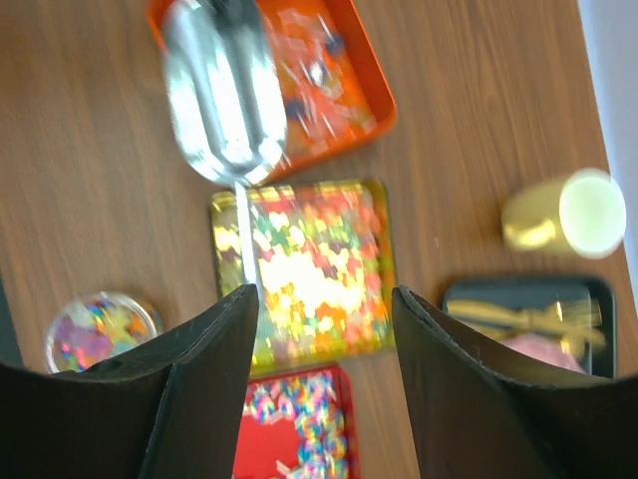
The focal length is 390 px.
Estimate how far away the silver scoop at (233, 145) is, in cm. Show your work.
Real size ≈ 5.8 cm
Edge pixels: (183, 154), (286, 137)
Size in pixels = √((286 - 183)² + (154 - 137)²) = 104 px
Depth = focal length × real size / size in pixels = 390 × 5.8 / 104 = 21.8 cm
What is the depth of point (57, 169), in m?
0.37
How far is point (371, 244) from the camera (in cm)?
42.2
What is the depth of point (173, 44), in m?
0.22
